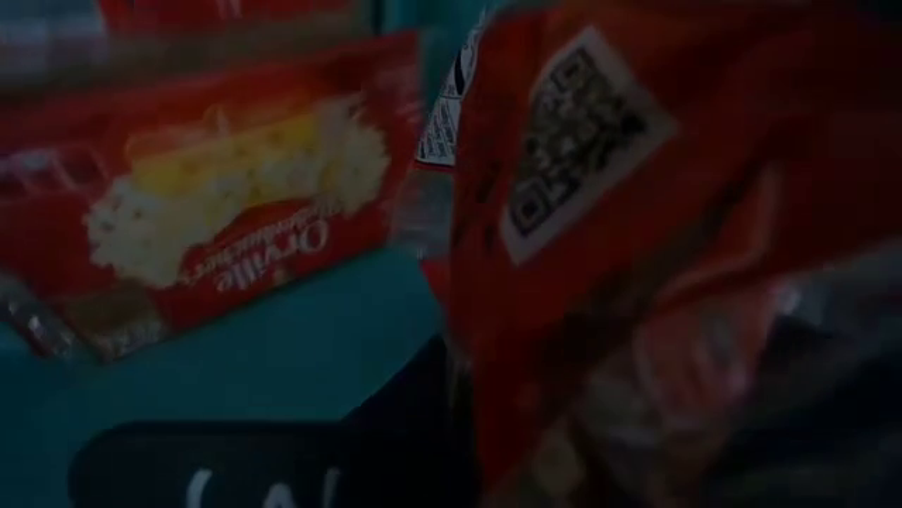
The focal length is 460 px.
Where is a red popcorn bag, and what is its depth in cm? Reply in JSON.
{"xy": [202, 185], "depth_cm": 16.4}
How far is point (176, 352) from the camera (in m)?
0.190
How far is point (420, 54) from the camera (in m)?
0.190
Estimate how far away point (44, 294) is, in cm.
15.4
